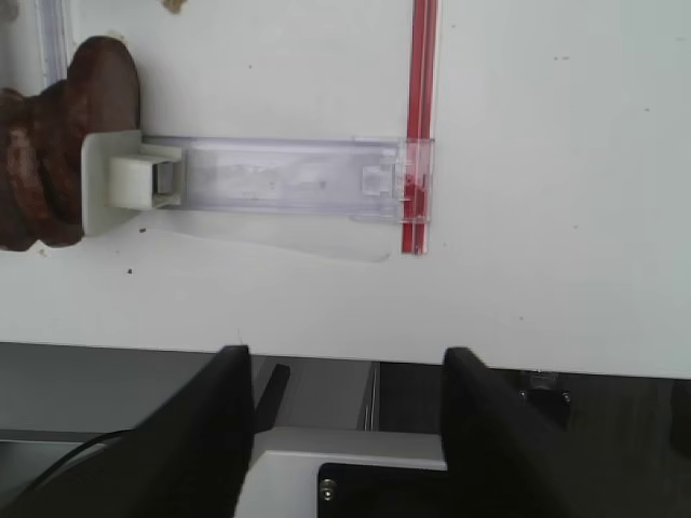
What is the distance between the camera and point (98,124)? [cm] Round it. 20 cm.
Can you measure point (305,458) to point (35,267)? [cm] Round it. 16 cm.
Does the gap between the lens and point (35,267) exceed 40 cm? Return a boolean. False
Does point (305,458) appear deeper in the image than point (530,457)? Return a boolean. True
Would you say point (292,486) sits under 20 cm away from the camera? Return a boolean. False
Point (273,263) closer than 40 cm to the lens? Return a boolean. True
